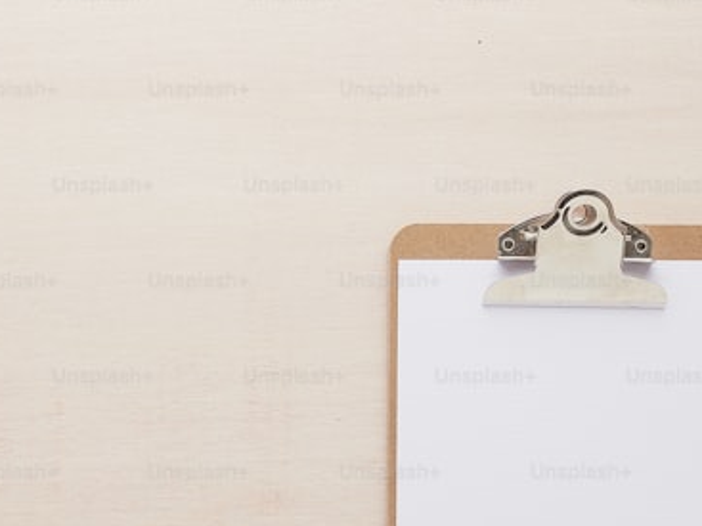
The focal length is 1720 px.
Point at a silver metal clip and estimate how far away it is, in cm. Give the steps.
Pixel: (576, 259)
Edges: (498, 259), (653, 257)
Size in pixels = sqrt((653 - 498)^2 + (259 - 257)^2) = 155 px
Actual size ≈ 6.5 cm
Distance = focal length * actual size / size in pixels = 1720 * 6.5 / 155 = 72.1 cm
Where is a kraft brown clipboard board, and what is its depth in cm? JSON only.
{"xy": [569, 502], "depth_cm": 72.6}
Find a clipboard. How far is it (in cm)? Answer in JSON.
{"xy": [570, 500], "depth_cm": 72.6}
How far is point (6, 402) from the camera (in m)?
0.723
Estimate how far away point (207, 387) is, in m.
0.724
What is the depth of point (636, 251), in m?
0.719
